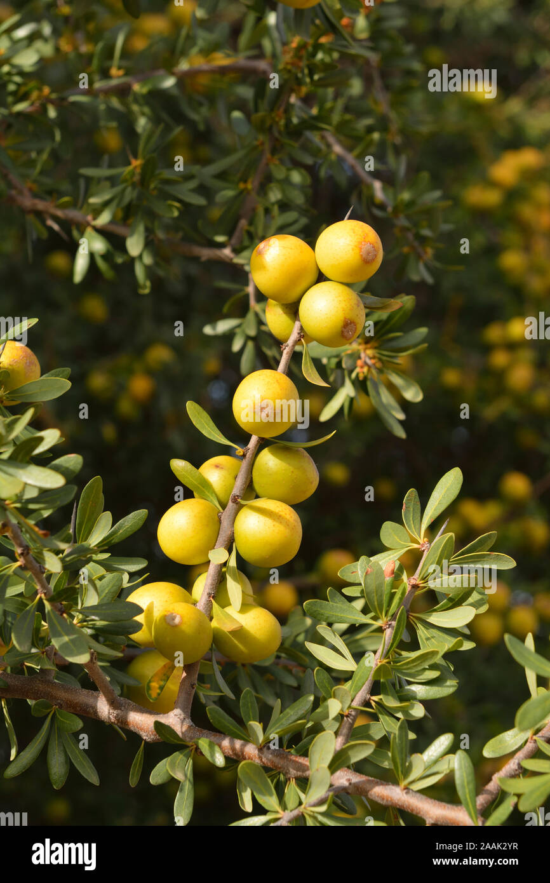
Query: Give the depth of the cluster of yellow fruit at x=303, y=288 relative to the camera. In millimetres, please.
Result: 387 mm
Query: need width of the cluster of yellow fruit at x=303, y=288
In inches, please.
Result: 1.8 in
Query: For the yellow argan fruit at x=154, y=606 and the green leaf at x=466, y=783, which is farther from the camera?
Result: The yellow argan fruit
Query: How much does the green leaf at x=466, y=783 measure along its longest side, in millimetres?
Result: 24 mm
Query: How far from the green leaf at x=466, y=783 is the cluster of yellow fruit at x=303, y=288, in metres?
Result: 0.186 m
